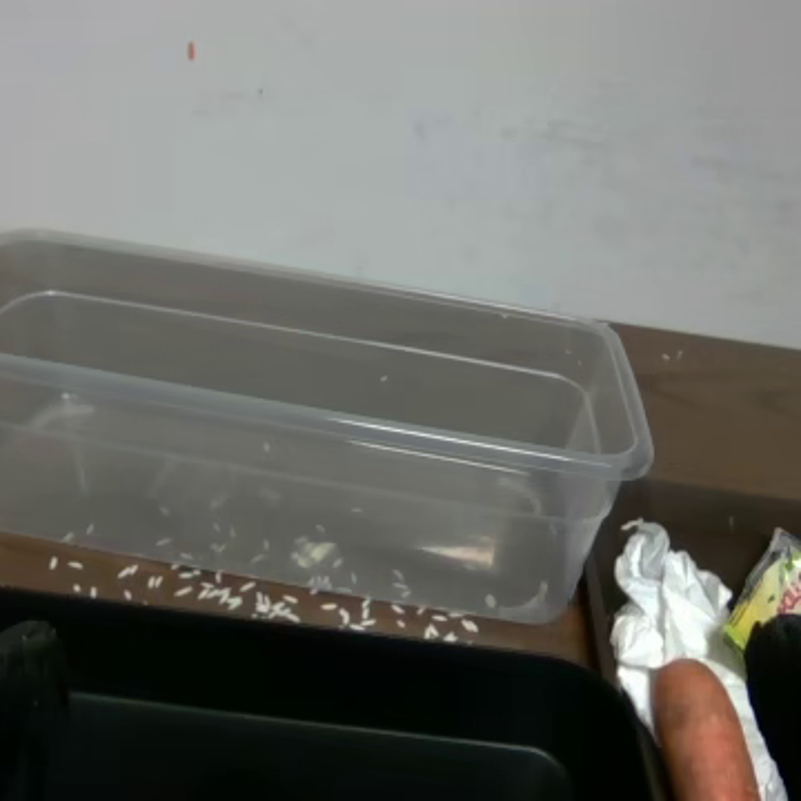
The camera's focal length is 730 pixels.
Operator: Rotate the picture 90 degrees clockwise: which edge, bottom or top, is the carrot now closer to?
Robot: Bottom
Operator: Measuring the carrot's sideways offset from the gripper along the camera's left-to-right axis, is it negative or positive?
Robot: Positive
